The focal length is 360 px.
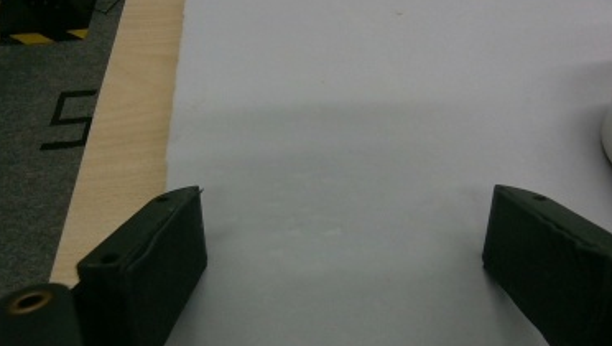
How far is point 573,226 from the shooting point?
66 millimetres

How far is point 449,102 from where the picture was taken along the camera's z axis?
0.427ft

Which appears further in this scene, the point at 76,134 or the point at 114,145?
the point at 76,134

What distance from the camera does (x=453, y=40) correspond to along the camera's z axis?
0.147 metres

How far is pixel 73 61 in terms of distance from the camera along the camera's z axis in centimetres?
109.1

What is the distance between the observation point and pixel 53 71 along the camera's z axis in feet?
3.517

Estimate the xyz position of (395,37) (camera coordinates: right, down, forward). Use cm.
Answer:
(3.8, -5.7, 14.9)

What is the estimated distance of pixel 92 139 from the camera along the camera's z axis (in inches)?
5.89

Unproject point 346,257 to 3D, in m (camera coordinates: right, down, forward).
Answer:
(0.012, 0.025, 0.103)

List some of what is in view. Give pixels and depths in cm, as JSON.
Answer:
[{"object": "pale table cover", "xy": [339, 81], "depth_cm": 13.8}]

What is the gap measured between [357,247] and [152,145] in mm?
94

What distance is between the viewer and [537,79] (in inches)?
5.28

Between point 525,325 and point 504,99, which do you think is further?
point 504,99

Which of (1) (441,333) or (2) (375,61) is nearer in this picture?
(1) (441,333)

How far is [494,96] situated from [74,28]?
138.4 cm

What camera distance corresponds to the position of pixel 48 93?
1.027 m

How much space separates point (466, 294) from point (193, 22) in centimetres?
15.1

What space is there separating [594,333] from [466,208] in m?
0.053
